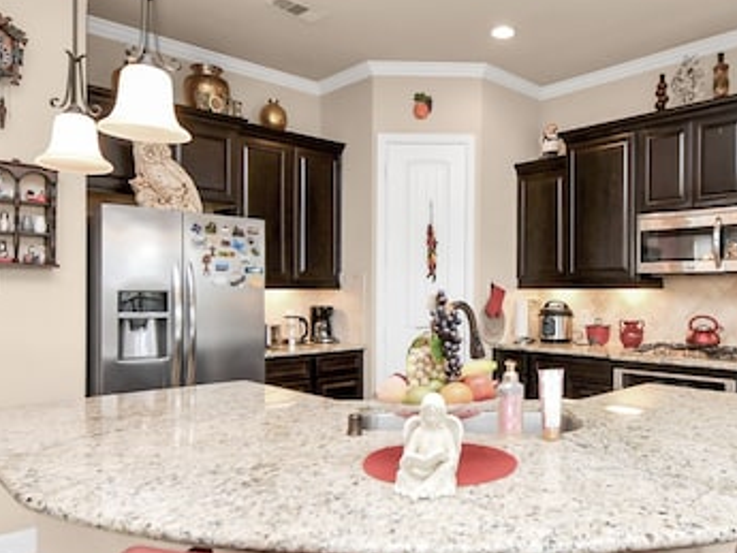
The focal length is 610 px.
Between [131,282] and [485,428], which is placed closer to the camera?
[485,428]

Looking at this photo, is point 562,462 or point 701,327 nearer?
point 562,462

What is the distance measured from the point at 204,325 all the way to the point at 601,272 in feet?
8.59

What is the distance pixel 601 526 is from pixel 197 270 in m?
3.04

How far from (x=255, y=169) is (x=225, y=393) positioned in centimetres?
234

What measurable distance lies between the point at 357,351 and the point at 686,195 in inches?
101

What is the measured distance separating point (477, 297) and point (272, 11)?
7.66ft

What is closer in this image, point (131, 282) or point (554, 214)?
point (131, 282)

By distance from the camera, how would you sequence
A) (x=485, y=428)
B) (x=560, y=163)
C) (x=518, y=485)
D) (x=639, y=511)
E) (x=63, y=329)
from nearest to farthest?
(x=639, y=511) → (x=518, y=485) → (x=485, y=428) → (x=63, y=329) → (x=560, y=163)

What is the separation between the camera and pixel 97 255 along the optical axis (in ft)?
11.4

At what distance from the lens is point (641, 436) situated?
159 cm

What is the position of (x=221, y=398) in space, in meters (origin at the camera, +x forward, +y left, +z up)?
(2.36, 0.52, -0.45)

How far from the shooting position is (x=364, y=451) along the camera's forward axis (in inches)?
61.8

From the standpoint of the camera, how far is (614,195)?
403cm

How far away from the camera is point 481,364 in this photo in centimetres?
206

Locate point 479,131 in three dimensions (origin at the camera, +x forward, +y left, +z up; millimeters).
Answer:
(4523, -854, 1086)

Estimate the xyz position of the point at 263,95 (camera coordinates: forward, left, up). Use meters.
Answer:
(4.96, 0.76, 1.40)

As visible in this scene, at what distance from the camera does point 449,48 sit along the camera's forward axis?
4.25 meters

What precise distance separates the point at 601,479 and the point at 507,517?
0.31 metres

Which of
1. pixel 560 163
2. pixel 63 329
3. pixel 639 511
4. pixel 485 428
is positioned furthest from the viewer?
pixel 560 163

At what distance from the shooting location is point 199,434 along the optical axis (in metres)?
1.80

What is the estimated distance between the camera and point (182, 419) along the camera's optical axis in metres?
2.01

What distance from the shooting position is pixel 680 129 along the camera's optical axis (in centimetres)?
364
